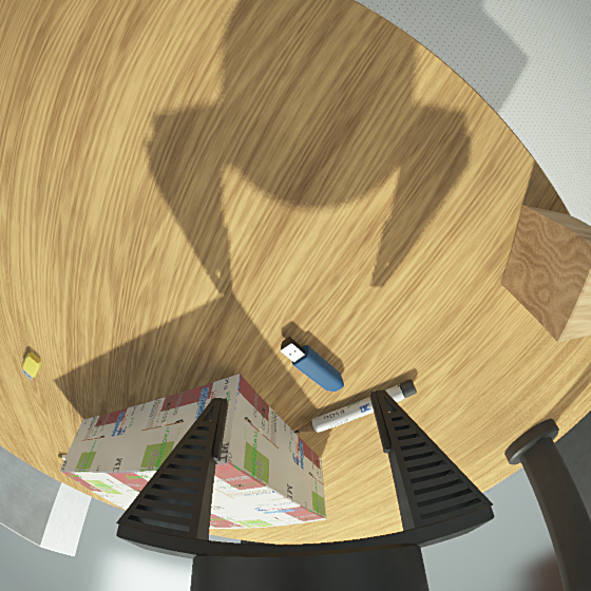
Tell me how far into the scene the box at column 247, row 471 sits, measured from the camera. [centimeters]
Close to 13.6 cm.
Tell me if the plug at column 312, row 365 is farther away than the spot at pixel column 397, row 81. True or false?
True.
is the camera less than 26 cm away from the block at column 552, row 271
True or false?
True.
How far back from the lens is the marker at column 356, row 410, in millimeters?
The depth is 191 mm.
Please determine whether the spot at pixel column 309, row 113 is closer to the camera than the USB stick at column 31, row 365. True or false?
True.
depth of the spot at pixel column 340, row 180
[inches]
Roughly 4.7 in from the viewpoint.
